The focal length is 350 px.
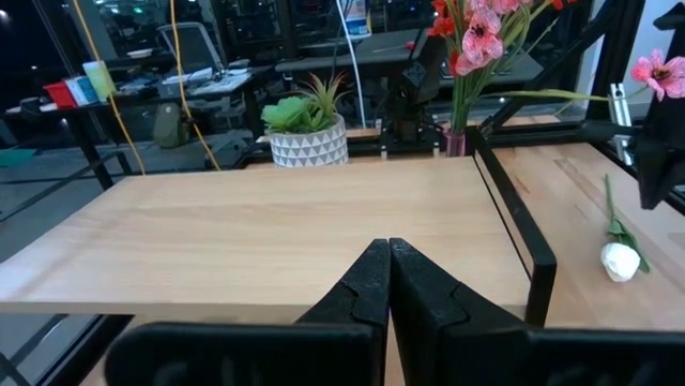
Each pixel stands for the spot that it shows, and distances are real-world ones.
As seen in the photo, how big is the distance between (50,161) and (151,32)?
1.595m

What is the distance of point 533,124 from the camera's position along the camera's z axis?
75.7 centimetres

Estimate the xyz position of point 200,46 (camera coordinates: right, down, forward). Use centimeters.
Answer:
(-102.0, -105.1, 241.7)

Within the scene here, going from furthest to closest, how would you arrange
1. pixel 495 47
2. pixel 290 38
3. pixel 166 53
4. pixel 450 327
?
pixel 166 53, pixel 290 38, pixel 495 47, pixel 450 327

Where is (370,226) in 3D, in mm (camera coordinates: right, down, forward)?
(20, 24, 273)

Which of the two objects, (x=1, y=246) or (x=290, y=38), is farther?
(x=1, y=246)

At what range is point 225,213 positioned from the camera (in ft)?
1.034

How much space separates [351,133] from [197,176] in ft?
1.669

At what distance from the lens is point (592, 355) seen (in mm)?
34

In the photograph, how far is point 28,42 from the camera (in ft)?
10.355

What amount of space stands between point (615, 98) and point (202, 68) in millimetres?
2522

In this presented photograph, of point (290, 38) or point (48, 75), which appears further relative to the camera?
point (48, 75)

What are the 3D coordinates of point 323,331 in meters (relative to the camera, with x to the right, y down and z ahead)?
(-0.002, 0.014, 0.035)

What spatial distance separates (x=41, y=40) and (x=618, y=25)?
4.317 m

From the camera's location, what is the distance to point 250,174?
0.383m

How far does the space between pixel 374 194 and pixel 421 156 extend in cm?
43.1

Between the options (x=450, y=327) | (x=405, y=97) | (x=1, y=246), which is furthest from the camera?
(x=1, y=246)

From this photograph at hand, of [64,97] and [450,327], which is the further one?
[64,97]

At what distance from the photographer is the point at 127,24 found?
3283 mm

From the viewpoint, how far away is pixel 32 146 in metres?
3.469

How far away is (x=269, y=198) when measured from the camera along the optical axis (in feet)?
1.082

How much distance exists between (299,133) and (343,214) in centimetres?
30.8

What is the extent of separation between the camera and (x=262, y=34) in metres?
3.134
